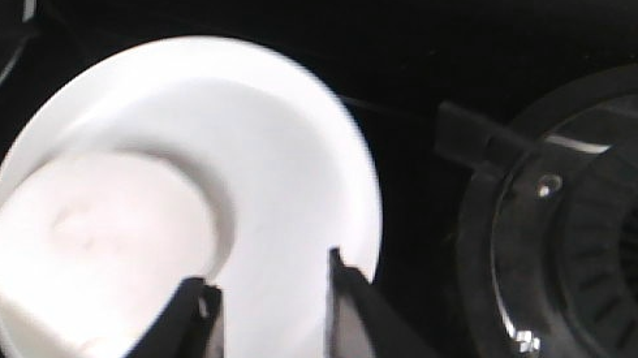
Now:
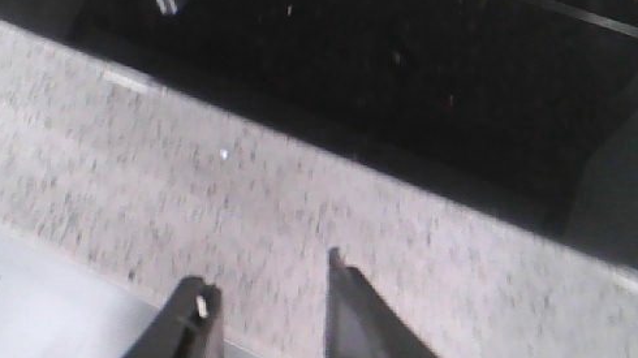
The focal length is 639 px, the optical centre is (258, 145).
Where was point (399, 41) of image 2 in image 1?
out of view
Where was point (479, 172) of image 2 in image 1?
out of view
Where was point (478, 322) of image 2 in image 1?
out of view
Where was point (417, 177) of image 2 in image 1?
out of view
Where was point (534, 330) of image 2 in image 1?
out of view
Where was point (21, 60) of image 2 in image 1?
out of view
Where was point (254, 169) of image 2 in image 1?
out of view
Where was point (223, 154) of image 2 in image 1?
out of view
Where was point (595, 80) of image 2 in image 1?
out of view
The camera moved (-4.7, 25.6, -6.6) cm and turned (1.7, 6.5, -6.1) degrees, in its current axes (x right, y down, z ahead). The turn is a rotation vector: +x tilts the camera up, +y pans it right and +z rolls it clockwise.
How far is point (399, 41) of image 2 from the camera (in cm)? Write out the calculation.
In image 1: out of view, so can't triangulate
Estimated depth ≈ 28.7 cm
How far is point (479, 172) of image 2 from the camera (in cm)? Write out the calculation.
In image 1: out of view, so can't triangulate
Estimated depth ≈ 26.1 cm
